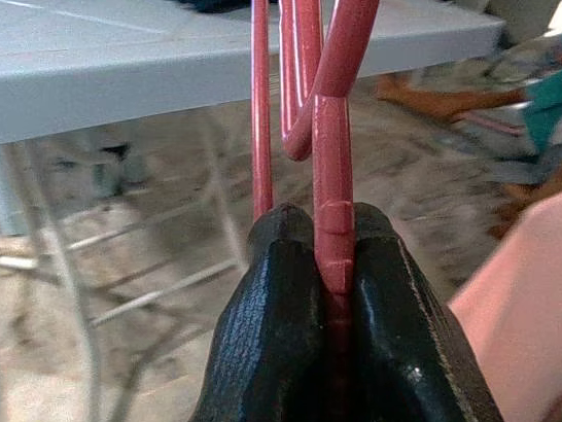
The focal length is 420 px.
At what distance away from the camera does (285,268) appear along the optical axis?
65 millimetres

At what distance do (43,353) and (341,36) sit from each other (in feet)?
3.26

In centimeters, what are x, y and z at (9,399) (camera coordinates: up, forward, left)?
(-35.4, 80.1, 50.9)

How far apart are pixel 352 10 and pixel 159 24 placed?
13.34 inches

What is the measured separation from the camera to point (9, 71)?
236 millimetres

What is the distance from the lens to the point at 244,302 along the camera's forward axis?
6.3 cm

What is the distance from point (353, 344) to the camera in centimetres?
6.5

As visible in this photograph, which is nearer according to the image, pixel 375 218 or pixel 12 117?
pixel 375 218

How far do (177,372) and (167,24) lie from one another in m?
0.72

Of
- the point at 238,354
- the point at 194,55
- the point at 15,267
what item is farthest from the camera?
the point at 15,267

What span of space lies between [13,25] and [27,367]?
0.76 metres

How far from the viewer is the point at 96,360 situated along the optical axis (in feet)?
2.53

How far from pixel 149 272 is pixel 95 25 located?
0.78 meters

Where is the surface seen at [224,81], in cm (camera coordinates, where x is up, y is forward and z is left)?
(9.8, 31.1, 4.2)

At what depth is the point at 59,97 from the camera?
0.25 m

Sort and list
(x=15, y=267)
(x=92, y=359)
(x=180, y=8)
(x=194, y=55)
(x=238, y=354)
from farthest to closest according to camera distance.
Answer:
(x=15, y=267), (x=92, y=359), (x=180, y=8), (x=194, y=55), (x=238, y=354)

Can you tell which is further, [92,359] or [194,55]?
[92,359]

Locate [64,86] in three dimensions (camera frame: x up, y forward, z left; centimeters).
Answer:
(7.5, 24.9, 13.1)

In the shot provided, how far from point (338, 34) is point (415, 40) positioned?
1.361 ft

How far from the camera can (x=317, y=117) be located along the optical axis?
0.235ft

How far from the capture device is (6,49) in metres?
0.27

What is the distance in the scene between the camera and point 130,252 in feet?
3.53

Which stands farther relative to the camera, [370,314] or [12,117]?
[12,117]
